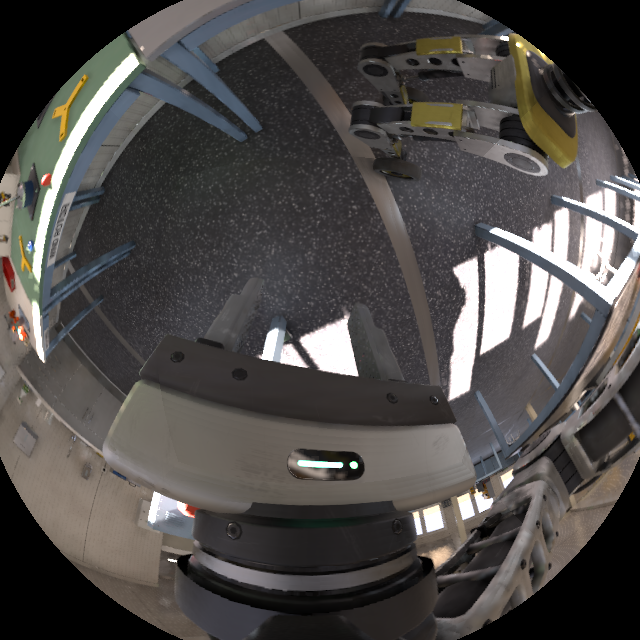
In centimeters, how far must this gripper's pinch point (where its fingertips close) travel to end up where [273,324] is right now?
100.7

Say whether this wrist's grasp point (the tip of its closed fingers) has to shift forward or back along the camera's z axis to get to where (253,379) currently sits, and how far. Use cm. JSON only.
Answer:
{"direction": "back", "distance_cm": 9.5}

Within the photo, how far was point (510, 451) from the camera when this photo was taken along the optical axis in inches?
41.46

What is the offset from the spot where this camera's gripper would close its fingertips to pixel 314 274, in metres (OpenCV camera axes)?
(-0.019, -0.221, 0.910)

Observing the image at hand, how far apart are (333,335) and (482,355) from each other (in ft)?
4.716

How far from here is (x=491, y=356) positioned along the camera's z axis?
1.523 m

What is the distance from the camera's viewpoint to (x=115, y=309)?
43.36 inches

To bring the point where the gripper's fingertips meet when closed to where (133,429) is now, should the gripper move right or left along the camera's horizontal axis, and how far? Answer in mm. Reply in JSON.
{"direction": "left", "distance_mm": 34}

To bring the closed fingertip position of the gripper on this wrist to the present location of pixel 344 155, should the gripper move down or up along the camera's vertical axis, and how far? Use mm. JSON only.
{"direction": "up", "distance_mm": 720}

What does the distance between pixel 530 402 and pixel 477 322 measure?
392.5 cm

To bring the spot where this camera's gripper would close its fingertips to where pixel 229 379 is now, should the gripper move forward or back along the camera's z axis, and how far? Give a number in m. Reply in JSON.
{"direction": "back", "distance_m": 0.098}

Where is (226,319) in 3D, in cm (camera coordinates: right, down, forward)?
(-4.4, 0.0, 9.3)

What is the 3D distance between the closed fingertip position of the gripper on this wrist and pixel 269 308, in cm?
105.3

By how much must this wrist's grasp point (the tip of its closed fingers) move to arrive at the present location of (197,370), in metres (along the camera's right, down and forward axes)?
(-0.026, 0.027, -0.100)

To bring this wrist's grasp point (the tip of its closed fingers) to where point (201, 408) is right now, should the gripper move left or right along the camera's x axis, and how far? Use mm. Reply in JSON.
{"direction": "left", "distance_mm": 20}

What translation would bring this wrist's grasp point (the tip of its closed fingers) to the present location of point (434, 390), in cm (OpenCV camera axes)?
(5.7, 4.2, -7.7)

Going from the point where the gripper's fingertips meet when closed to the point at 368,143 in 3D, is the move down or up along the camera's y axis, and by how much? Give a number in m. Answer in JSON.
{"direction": "up", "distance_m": 0.518}

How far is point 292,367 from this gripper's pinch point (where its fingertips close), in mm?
91

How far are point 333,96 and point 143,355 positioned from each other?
2237 millimetres

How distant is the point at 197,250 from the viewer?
3.102 ft
